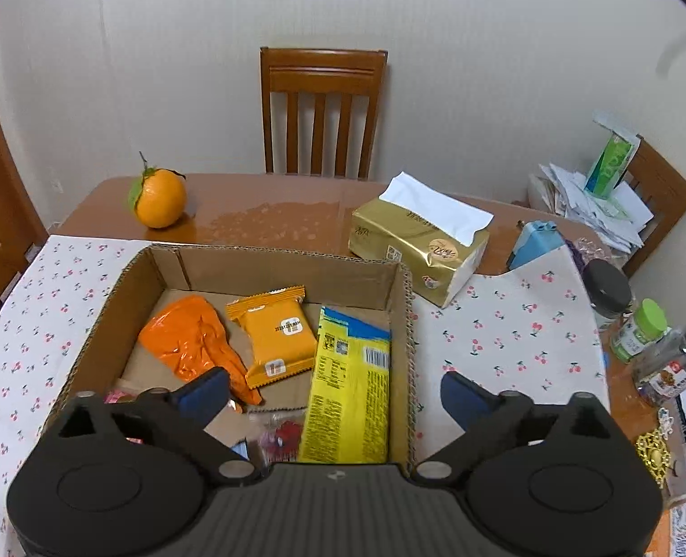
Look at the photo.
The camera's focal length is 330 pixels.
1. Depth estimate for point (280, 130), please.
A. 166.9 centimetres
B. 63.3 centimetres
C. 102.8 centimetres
C
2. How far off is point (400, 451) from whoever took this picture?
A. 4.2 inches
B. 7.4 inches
B
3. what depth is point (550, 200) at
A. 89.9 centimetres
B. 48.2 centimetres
A
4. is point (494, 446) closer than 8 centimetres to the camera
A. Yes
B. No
A
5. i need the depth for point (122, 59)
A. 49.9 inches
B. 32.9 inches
B
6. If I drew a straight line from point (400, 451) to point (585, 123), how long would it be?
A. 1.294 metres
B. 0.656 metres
A
